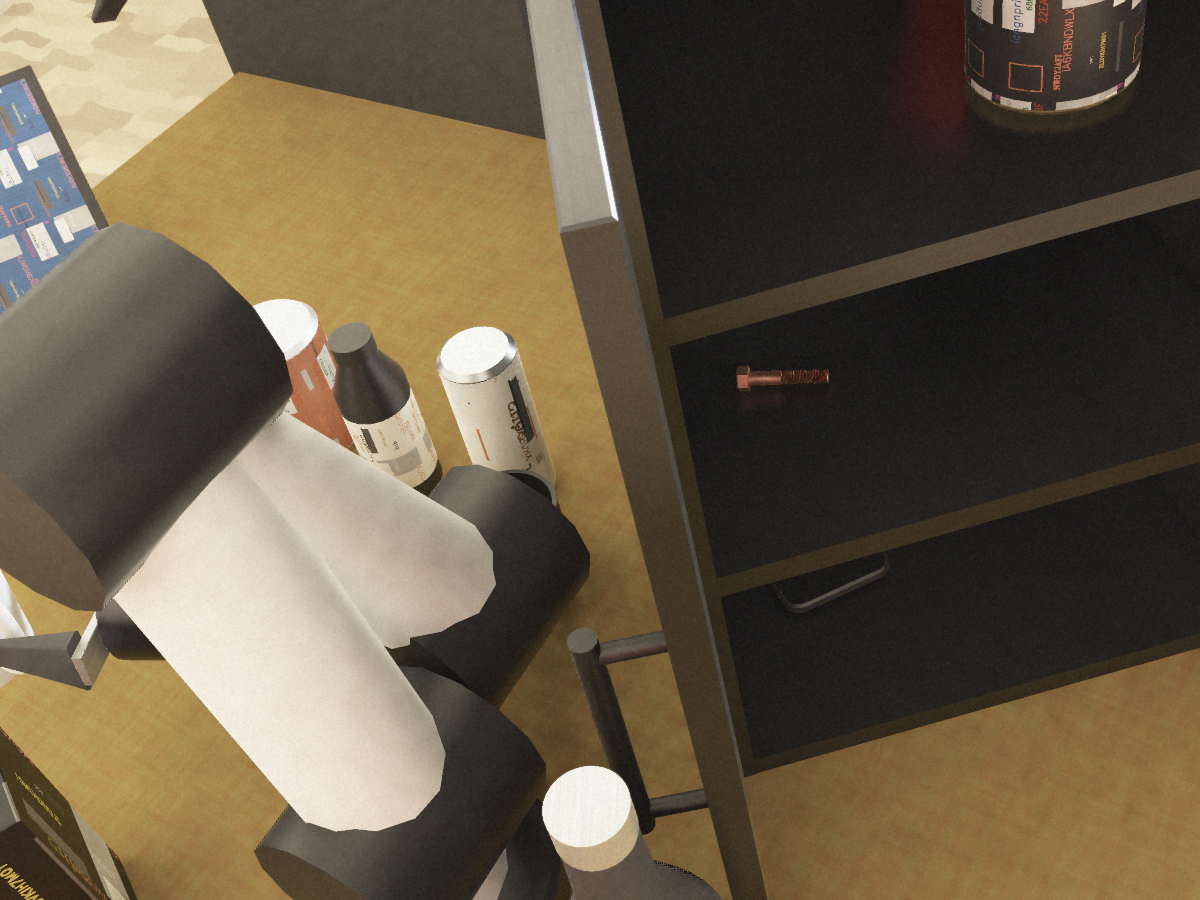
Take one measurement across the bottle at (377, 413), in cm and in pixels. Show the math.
Physical size: about 4.9 cm
Edges: (347, 426), (414, 399)
Apparent size = sqrt((414 - 347)^2 + (426 - 399)^2) = 72 px
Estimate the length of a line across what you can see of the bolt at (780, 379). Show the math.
Physical size: about 4.9 cm
Edges: (736, 379), (828, 379)
Apparent size = 828 - 736 = 92 px
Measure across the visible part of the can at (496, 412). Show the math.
Physical size: about 5.2 cm
Edges: (458, 424), (533, 401)
Apparent size = sqrt((533 - 458)^2 + (424 - 401)^2) = 78 px
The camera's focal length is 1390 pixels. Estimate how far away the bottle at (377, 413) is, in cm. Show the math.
Distance from the camera = focal length * physical size / apparent size = 1390 * 4.9 / 72 = 94.6 cm
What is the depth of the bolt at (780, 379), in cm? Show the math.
Distance from the camera = focal length * physical size / apparent size = 1390 * 4.9 / 92 = 74.0 cm
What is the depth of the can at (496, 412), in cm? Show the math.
Distance from the camera = focal length * physical size / apparent size = 1390 * 5.2 / 78 = 92.7 cm
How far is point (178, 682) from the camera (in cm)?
92.7
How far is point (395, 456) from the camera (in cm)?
96.6
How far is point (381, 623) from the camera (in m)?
0.686
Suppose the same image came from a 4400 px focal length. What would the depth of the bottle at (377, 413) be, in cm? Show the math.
Distance from the camera = focal length * physical size / apparent size = 4400 * 4.9 / 72 = 299.4 cm
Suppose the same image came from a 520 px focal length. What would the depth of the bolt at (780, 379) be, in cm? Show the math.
Distance from the camera = focal length * physical size / apparent size = 520 * 4.9 / 92 = 27.7 cm
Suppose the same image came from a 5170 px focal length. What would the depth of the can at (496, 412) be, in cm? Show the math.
Distance from the camera = focal length * physical size / apparent size = 5170 * 5.2 / 78 = 344.7 cm
